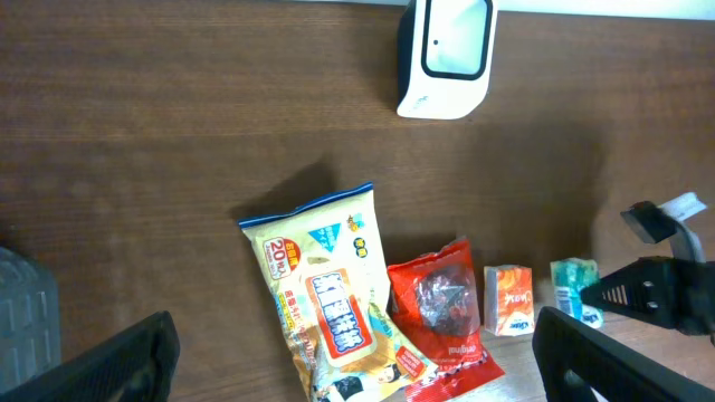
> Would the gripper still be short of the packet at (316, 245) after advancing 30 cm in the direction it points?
No.
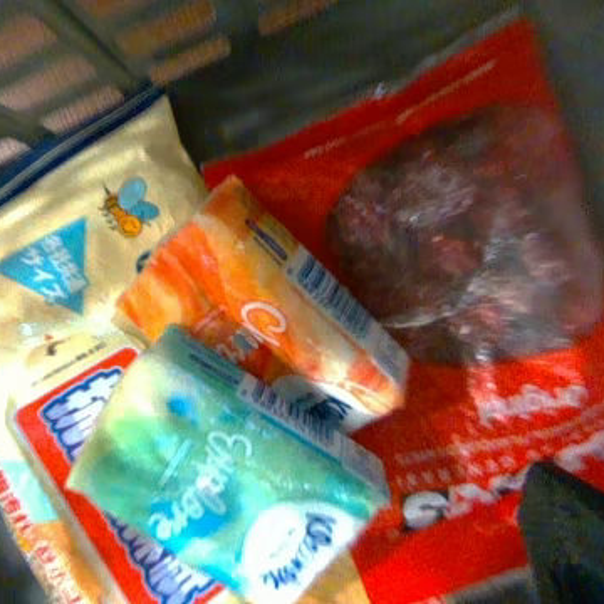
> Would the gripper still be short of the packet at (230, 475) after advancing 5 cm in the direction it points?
No.
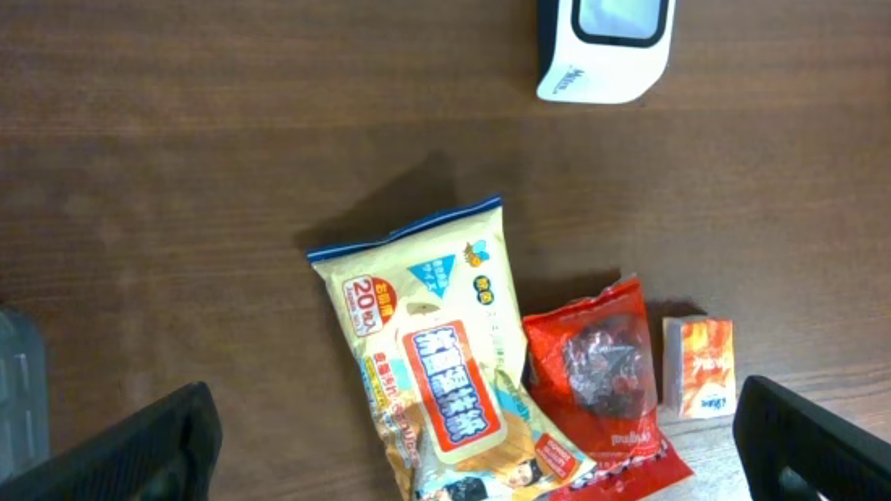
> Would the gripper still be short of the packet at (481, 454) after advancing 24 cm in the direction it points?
No.
